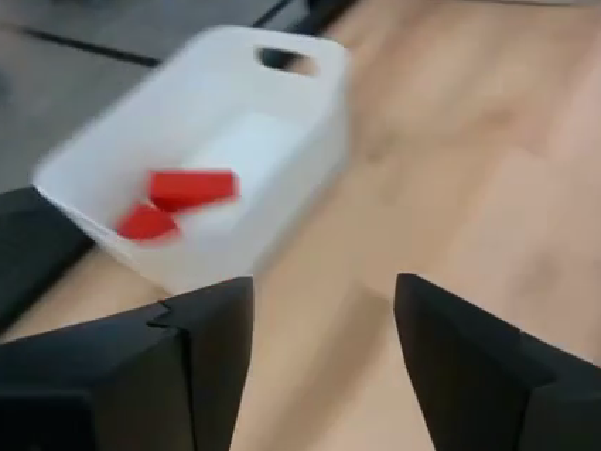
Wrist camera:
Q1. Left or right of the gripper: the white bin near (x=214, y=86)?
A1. Left

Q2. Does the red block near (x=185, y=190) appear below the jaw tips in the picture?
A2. No

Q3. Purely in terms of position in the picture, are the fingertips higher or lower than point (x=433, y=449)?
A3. Higher

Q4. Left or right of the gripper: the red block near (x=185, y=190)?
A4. Left

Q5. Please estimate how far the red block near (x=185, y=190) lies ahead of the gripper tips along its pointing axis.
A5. 23.5 cm

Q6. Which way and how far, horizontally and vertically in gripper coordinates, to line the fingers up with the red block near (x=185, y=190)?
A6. Left by 8.2 cm, down by 4.3 cm

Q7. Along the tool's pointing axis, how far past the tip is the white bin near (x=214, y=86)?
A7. 30.9 cm

